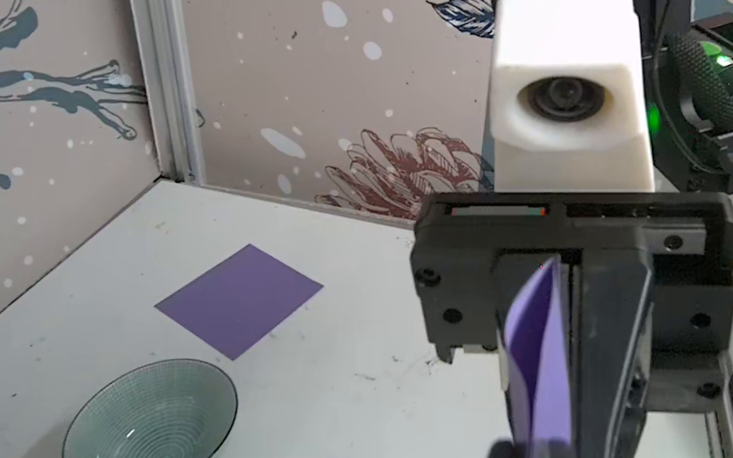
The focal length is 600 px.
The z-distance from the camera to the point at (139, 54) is 85.5 cm.
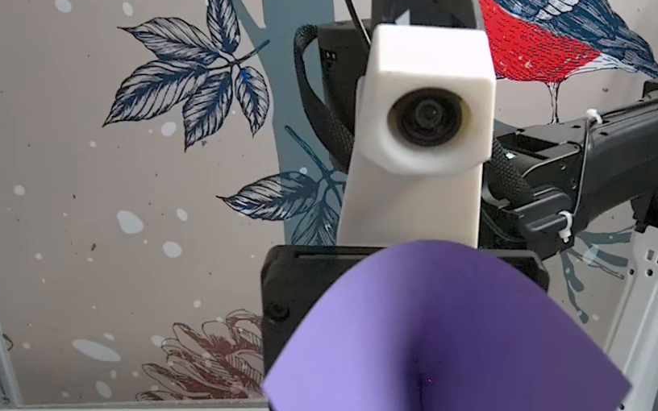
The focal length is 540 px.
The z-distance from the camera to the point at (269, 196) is 76.4 cm.
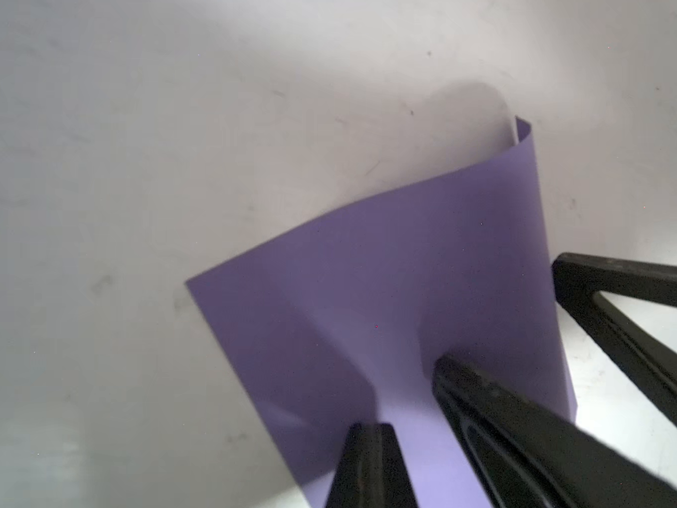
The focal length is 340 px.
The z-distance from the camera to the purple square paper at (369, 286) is 8.3 cm.
